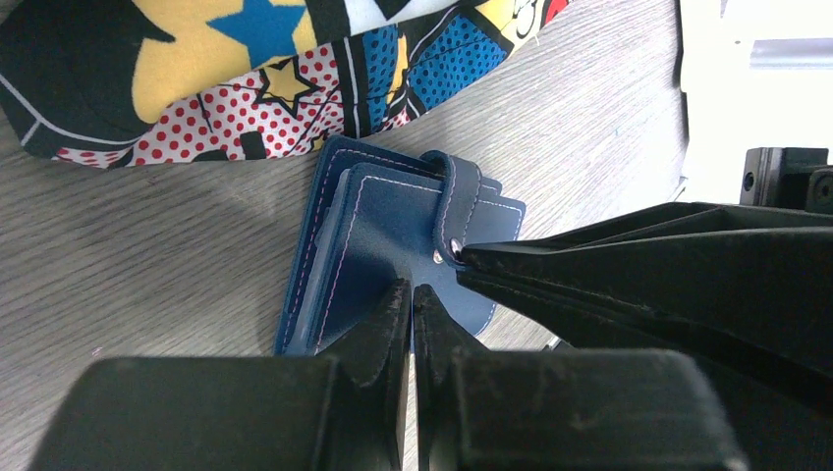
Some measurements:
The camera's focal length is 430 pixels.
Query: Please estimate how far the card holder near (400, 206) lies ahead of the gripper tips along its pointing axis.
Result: Around 1.1 cm.
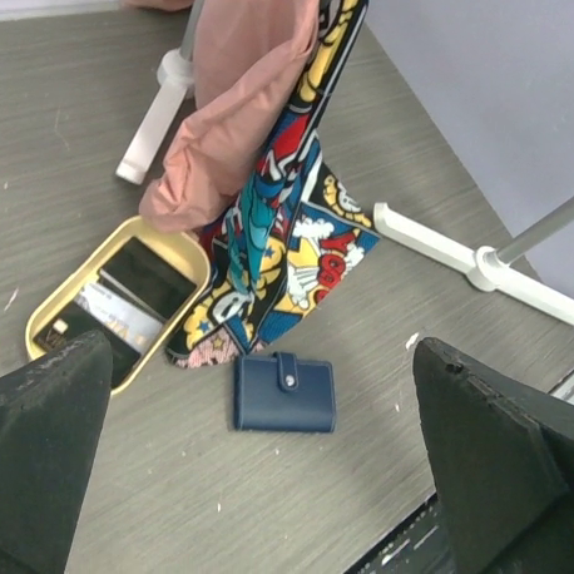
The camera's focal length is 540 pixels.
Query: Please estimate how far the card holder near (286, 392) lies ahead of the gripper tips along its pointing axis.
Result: Around 18.0 cm.
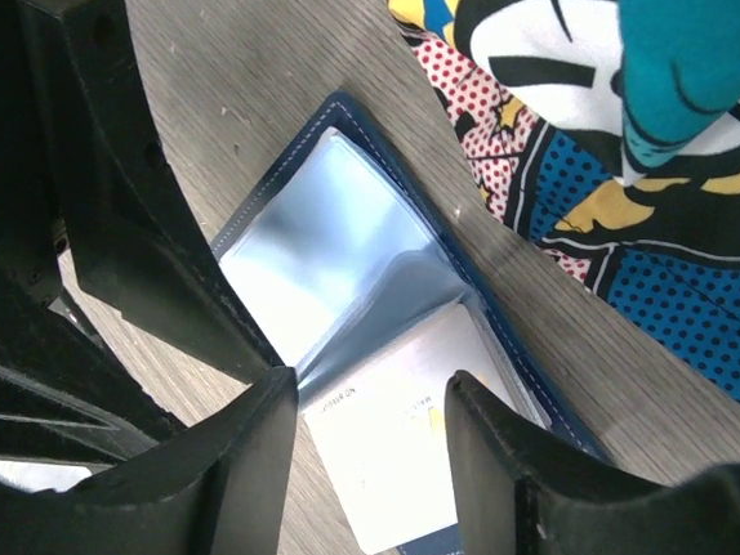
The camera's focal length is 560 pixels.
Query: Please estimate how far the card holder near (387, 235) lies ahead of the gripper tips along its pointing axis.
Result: Around 5.0 cm.
